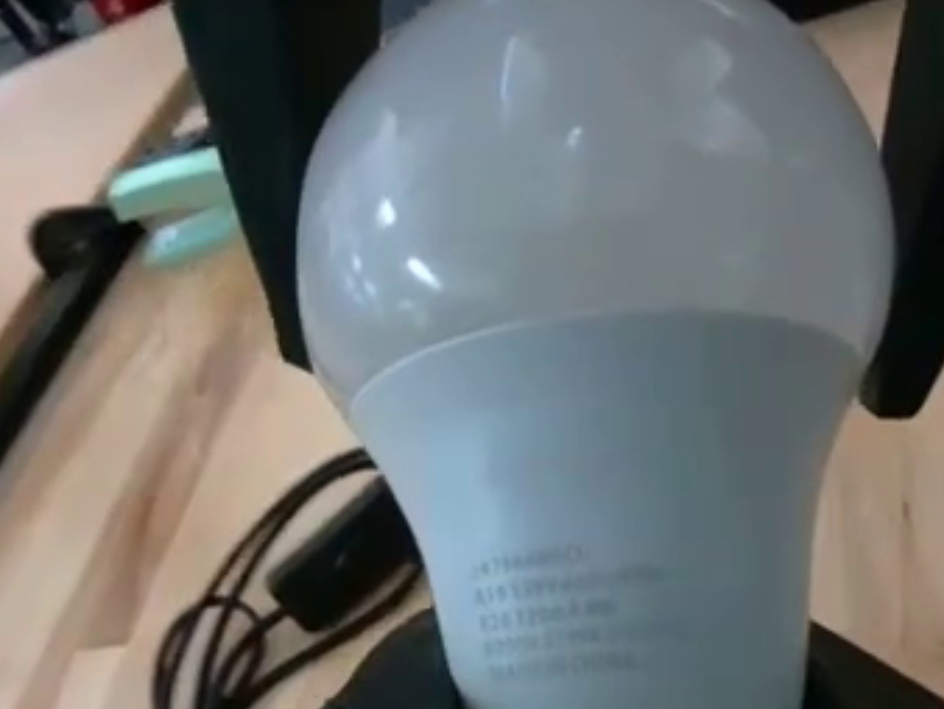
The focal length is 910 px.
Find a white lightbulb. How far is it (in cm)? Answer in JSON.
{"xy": [596, 238], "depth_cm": 6.9}
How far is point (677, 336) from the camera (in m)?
0.070
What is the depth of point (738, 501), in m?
0.073
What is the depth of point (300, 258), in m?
0.090
